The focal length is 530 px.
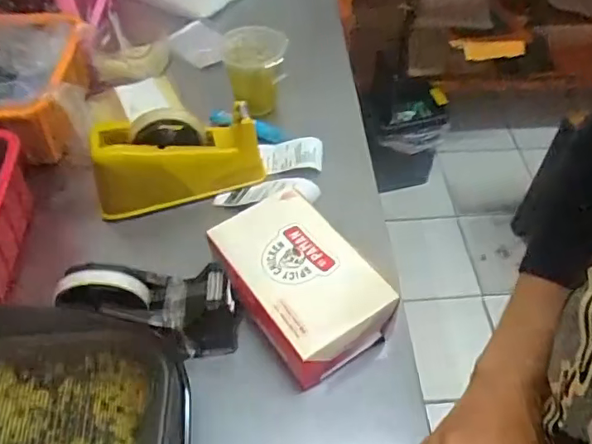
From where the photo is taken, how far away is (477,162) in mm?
1843

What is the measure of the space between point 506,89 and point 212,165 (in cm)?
134.6

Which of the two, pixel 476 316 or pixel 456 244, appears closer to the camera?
pixel 476 316

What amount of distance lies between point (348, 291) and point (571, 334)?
0.221m

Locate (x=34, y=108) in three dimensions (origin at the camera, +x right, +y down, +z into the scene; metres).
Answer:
(-0.297, -0.129, 0.602)

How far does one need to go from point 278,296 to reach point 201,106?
0.511 m

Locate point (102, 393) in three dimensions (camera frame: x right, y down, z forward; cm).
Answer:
(-16.9, 15.0, 46.2)

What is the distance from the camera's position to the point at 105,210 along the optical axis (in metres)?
0.616

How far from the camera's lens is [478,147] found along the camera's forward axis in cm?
184.8

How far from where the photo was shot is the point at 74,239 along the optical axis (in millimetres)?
716

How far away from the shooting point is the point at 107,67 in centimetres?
76.9

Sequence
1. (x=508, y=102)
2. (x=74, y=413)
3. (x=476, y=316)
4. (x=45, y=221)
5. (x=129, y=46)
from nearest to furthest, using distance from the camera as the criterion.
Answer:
(x=74, y=413) → (x=45, y=221) → (x=129, y=46) → (x=476, y=316) → (x=508, y=102)

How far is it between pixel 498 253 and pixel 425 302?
0.346 meters

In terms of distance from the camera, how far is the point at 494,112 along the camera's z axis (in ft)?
5.670

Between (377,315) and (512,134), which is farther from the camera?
(512,134)

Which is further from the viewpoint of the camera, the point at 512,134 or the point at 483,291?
the point at 512,134

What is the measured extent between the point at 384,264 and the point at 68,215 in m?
1.332

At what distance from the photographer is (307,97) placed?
1.548 meters

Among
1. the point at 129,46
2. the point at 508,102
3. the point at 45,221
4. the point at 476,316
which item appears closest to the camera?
the point at 45,221

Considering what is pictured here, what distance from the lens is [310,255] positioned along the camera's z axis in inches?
20.28

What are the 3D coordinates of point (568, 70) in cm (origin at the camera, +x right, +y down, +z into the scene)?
(87.2, -48.4, 169.7)

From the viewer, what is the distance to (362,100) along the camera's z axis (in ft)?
5.495

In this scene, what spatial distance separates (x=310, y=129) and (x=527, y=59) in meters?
0.695
